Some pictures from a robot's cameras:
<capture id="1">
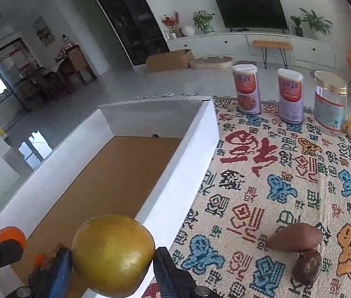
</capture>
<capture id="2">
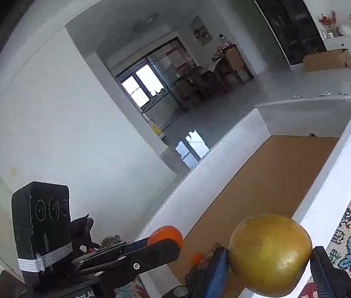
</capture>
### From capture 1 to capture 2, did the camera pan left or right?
Left

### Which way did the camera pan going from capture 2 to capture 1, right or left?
Right

